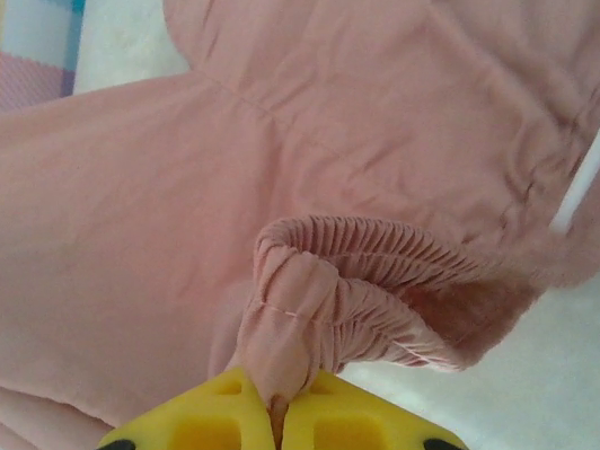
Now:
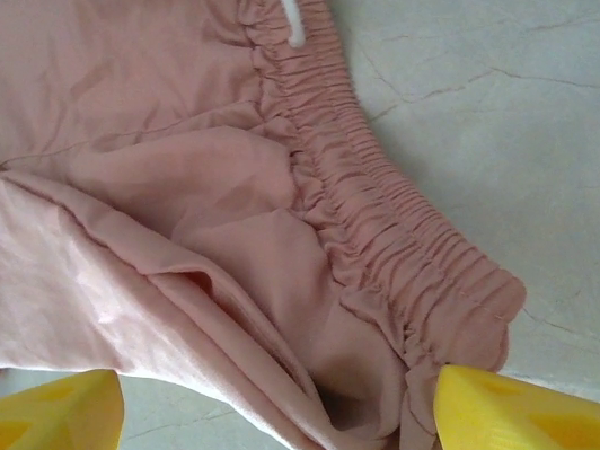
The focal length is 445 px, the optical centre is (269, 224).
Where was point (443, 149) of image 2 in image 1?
out of view
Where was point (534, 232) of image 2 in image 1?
out of view
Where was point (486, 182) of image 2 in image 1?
out of view
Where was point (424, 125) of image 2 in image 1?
out of view
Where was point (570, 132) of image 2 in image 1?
out of view
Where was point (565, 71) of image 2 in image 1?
out of view
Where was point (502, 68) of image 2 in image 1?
out of view
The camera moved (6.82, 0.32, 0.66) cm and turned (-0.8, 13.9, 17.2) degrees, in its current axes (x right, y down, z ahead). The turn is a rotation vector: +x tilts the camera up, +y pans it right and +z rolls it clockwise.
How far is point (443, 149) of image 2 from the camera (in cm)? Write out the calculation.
In image 1: out of view, so can't triangulate
Depth: about 18.3 cm
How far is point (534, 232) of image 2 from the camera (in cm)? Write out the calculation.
In image 1: out of view, so can't triangulate
Depth: about 17.2 cm
